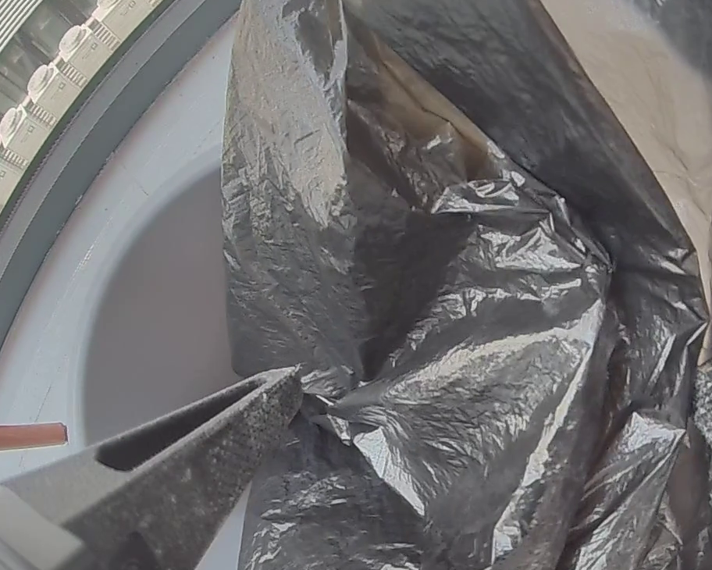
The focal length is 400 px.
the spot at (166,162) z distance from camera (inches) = 19.9
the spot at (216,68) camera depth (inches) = 20.2
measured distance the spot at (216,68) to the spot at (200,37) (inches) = 2.5
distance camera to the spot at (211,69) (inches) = 20.3
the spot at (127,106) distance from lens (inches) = 20.1
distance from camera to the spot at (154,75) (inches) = 20.0
